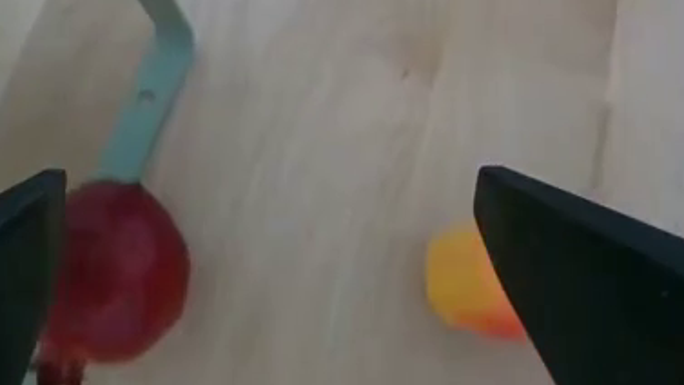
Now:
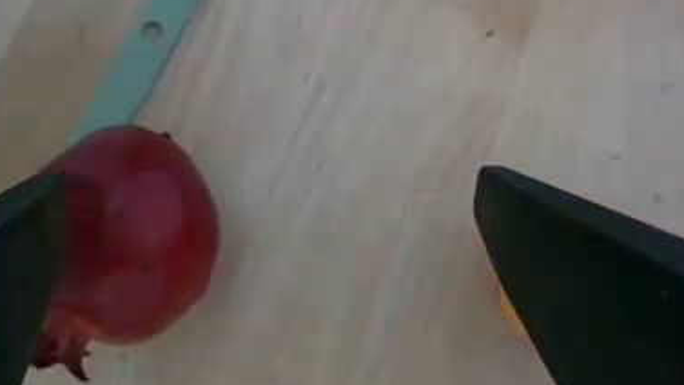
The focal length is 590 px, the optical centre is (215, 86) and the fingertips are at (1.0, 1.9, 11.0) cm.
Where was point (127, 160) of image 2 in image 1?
[111, 211]
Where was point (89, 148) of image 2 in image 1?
[81, 200]
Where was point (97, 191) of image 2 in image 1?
[86, 236]
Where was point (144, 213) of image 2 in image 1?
[125, 254]
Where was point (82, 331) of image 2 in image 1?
[79, 358]
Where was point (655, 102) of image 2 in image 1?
[539, 119]
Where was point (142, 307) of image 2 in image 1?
[126, 333]
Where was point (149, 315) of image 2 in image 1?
[132, 339]
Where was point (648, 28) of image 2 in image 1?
[530, 58]
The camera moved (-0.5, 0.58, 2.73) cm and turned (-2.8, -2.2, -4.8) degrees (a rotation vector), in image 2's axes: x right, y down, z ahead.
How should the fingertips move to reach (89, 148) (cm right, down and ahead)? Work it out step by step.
Match in image 1: (81, 200)
Lens distortion: small
Without the rotation = (81, 200) rotated by (2.8, 2.2, 4.8) degrees = (98, 159)
Parallax in y = 159 - 148 = 11 px
Pixels from centre = 159 - 86 = 73 px
Depth = (focal length × move down - pixels from centre × move ahead) / parallax = (590 × 0.58 - 73 × 2.73) / 11 = (342.2 - 199.29) / 11 = 142.91 / 11 = 13.0 cm
Right of the camera = (x - centre x) × depth / focal length = (89 - 215) × 13.0 / 590 = -2.8 cm
Down from the camera = (y - centre y) × depth / focal length = (148 - 86) × 13.0 / 590 = 1.4 cm
From the fingertips = (right, down, depth) - fingertips = (-2.8, 1.4, 13.0) - (1.0, 1.9, 11.0) = (-3.8, -0.5, 2.0) cm
Between the fingers? no
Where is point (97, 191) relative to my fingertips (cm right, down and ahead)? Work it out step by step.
Match in image 1: (86, 236)
Lens distortion: small
Without the rotation = (86, 236) rotated by (2.8, 2.2, 4.8) degrees = (100, 195)
Parallax in y = 195 - 191 = 4 px, too small to triangulate
Depth by eye ≈ 12.1 cm
Right of the camera = (x - centre x) × depth / focal length = (97 - 215) × 12.1 / 590 = -2.4 cm
Down from the camera = (y - centre y) × depth / focal length = (191 - 86) × 12.1 / 590 = 2.2 cm
From the fingertips = (right, down, depth) - fingertips = (-2.4, 2.2, 12.1) - (1.0, 1.9, 11.0) = (-3.4, 0.3, 1.1) cm
Between the fingers? maybe
